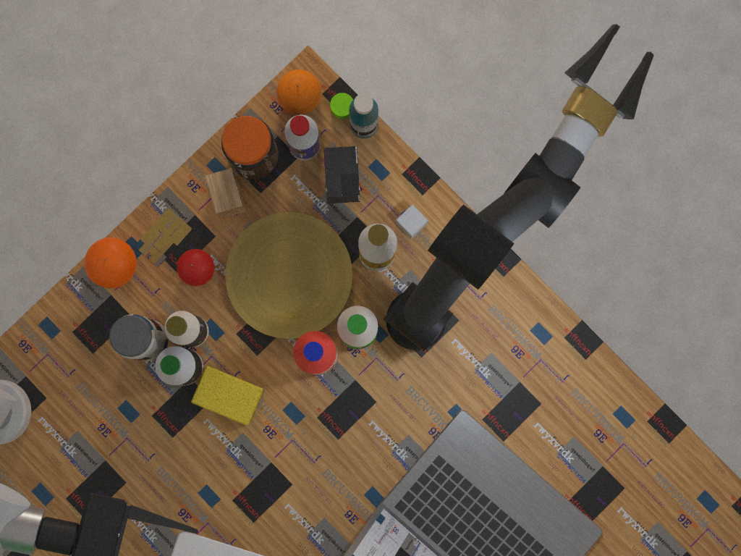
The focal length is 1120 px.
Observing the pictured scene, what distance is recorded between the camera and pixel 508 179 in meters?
2.711

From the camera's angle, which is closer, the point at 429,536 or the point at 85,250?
the point at 429,536

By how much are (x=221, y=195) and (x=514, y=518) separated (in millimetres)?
709

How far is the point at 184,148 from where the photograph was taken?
2717 mm

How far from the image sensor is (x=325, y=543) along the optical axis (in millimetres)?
1833

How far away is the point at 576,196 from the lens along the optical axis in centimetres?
270.7

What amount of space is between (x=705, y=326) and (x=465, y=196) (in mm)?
649

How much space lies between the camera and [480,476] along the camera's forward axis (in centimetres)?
183.2

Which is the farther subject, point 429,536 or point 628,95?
point 429,536

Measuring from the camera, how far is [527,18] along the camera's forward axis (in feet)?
9.024

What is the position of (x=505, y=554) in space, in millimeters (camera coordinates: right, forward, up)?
(218, 1819, -448)

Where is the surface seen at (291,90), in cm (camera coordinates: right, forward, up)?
(-12.8, 183.7, 30.7)

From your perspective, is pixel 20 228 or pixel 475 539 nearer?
pixel 475 539

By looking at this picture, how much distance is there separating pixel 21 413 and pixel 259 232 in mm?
483

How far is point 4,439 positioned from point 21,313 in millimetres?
914

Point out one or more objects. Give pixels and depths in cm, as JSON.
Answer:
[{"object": "bottle", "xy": [302, 137], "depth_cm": 177.3}]

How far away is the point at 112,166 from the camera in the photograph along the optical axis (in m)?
2.713

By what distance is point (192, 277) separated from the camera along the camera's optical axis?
71.80 inches
